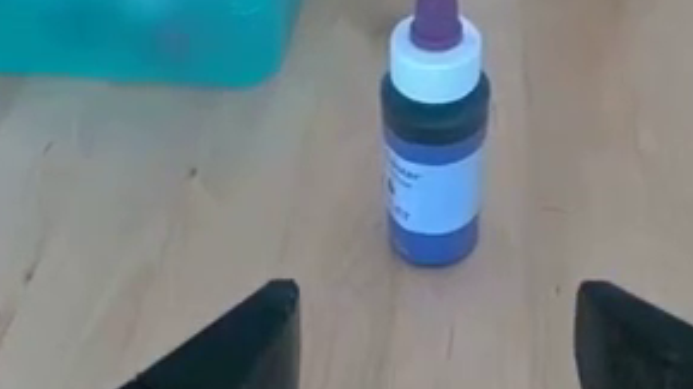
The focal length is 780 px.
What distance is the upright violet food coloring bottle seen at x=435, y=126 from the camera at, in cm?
approx. 24.2 centimetres
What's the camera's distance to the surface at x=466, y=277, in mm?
approx. 288 millimetres
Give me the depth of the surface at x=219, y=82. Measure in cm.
approx. 36.3 centimetres
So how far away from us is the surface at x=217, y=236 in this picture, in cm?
approx. 30.9 centimetres
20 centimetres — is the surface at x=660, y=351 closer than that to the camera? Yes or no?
yes
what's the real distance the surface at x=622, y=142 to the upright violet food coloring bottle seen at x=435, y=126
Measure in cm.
approx. 12.2 centimetres
